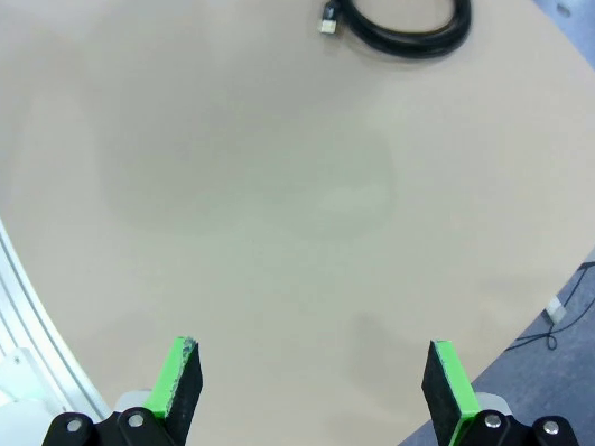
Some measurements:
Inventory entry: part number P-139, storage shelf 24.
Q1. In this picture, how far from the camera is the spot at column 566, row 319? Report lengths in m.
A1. 1.181 m.

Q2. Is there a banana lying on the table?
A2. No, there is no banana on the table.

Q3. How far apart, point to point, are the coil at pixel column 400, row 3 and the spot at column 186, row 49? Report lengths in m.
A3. 0.214 m.

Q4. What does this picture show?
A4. A gripper with black and bright green fingers is over a mostly bare beige tabletop, with a thick black cable at the top edge and a thin dark cord on the grey-blue floor to the right.

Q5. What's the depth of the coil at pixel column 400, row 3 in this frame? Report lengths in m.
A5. 0.356 m.

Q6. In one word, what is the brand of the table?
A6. I can't tell the table's brand from this photo.

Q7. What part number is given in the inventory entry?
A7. The part number is P-139.

